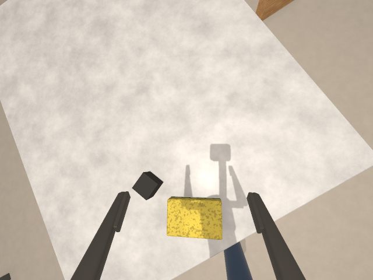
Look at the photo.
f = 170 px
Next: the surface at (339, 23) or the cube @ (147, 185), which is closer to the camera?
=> the cube @ (147, 185)
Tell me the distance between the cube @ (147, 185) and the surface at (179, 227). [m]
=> ~0.108 m
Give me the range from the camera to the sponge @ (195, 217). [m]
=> ~0.344 m
